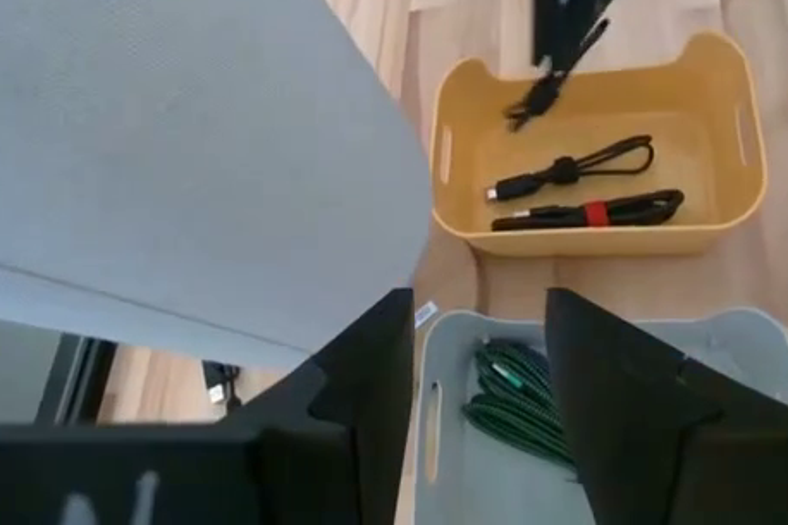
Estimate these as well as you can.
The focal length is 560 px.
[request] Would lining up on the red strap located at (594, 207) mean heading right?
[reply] yes
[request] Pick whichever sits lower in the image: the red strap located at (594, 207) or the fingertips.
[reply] the fingertips
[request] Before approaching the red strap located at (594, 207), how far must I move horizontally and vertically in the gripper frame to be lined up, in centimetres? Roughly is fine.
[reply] right 10 centimetres, down 7 centimetres
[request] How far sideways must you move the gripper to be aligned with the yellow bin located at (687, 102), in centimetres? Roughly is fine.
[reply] right 18 centimetres
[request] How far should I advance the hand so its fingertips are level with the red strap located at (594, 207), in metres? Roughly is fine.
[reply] 0.28 metres
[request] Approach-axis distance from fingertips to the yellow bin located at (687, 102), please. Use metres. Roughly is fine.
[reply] 0.32 metres
